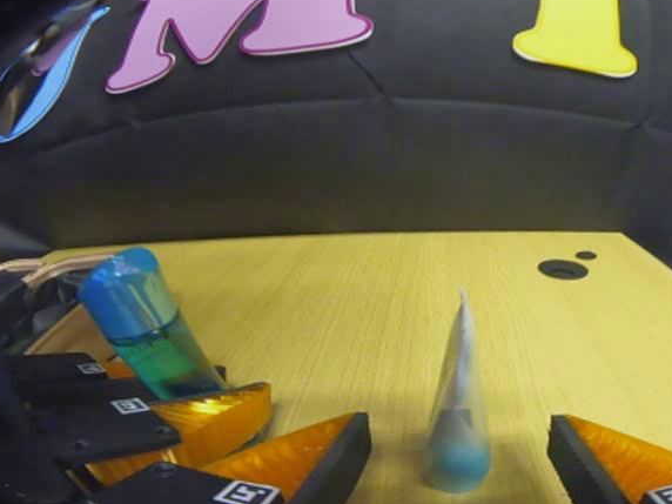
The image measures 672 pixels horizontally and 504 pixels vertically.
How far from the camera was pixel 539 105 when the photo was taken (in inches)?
14.36

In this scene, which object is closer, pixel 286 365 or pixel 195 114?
pixel 286 365

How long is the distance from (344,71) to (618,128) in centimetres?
34.9

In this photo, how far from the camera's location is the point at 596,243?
40.3cm

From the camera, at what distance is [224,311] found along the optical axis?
0.366 m

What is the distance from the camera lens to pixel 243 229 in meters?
0.544

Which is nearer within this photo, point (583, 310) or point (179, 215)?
point (583, 310)

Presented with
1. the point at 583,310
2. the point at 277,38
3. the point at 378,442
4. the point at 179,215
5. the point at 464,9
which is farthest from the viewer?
the point at 179,215

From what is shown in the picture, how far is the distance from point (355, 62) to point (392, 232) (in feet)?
0.848

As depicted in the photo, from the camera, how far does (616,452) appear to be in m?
0.079

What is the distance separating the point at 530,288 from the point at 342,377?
20.9 cm

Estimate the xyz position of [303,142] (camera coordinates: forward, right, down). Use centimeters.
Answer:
(45.0, -4.7, -15.2)

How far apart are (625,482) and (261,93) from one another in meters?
0.497

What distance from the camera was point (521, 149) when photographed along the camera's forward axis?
40.0 centimetres

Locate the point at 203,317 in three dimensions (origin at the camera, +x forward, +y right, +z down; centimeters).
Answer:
(36.2, -13.9, 7.0)

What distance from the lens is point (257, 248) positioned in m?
0.521

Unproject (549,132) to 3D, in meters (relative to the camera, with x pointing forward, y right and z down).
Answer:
(0.379, 0.245, -0.174)

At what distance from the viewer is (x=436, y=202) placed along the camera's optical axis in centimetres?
46.6

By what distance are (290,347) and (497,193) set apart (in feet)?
1.085

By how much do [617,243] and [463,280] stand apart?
0.807ft

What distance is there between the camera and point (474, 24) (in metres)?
0.333

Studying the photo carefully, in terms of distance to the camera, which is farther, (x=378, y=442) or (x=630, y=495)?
(x=378, y=442)

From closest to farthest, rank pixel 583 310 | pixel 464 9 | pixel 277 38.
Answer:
pixel 583 310
pixel 464 9
pixel 277 38
